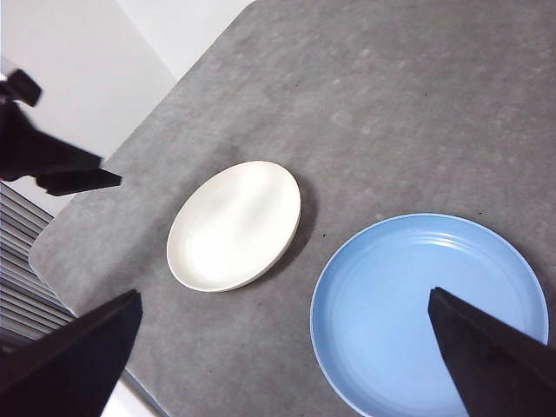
How far left or right of the fingertips is the white plate seen at (235, 224)? Round it. Tell me briefly.
0.07 m left, roughly.
What's the along-axis gap between the gripper tips and the white plate seen at (235, 224)? Round it. Tell me briefly.
Still 0.38 m.
What distance is the blue plate seen at (391, 304) from the robot's fingertips? Round it. Tell me briefly.
My estimate: 0.28 m.
